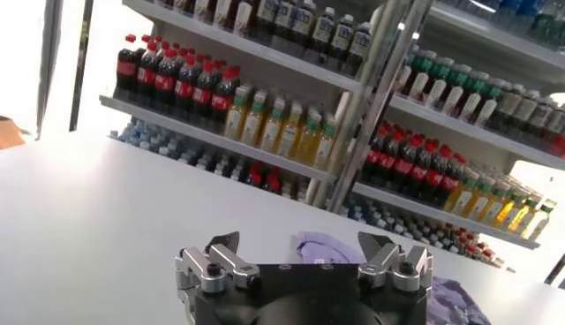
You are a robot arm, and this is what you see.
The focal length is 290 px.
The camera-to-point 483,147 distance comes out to 1477 mm.
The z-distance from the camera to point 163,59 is 1040 mm.
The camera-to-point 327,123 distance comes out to 1106 mm.
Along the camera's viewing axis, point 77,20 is 1577 mm out.
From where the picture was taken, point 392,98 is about 1052 mm away.
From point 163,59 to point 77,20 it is 971 mm.
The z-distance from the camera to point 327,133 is 1108 mm.
